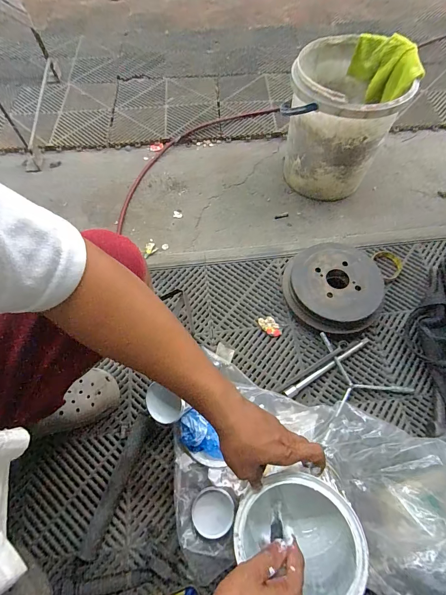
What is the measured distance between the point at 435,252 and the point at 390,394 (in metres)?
0.430

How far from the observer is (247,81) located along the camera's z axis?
122.5 cm

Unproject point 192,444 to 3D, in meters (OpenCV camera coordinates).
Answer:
(-0.060, 0.287, 0.589)

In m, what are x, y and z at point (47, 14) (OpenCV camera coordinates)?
(-0.855, -1.379, 1.472)

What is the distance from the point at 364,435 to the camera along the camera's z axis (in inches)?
22.20

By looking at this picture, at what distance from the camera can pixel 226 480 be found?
0.583 metres

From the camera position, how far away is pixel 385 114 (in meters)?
0.695

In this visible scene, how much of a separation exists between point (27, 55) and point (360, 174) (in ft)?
4.679

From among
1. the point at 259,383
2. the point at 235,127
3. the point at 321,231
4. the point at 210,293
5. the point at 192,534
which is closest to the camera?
the point at 192,534

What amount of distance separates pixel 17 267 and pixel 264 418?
30.7 centimetres

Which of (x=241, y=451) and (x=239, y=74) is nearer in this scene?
(x=241, y=451)

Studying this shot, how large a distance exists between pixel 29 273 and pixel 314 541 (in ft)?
1.892

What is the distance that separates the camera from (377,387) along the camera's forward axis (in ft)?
2.199

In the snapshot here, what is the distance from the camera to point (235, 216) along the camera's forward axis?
3.064ft

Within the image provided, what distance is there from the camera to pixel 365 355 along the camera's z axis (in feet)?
2.352

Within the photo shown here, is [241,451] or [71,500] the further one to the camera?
[71,500]

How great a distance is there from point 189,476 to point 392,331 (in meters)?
0.571

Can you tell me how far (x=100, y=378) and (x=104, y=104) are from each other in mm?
1048

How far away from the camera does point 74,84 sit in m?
1.232

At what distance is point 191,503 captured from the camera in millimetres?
562

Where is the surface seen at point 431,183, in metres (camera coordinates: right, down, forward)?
(0.662, -0.361, 0.958)

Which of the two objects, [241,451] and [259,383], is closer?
[241,451]

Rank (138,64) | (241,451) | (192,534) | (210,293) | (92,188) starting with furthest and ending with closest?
1. (138,64)
2. (92,188)
3. (210,293)
4. (192,534)
5. (241,451)
